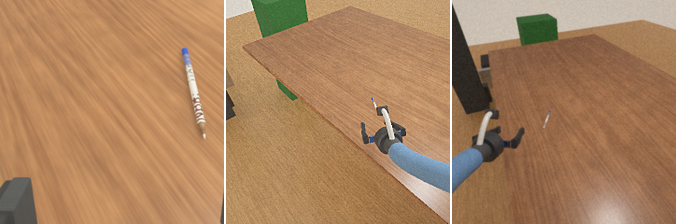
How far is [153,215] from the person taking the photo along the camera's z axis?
22.3cm

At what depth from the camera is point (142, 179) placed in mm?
244

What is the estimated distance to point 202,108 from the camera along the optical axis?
285mm

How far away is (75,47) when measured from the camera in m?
0.37

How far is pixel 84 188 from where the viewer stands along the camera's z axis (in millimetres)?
241

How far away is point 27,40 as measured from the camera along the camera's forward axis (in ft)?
1.26
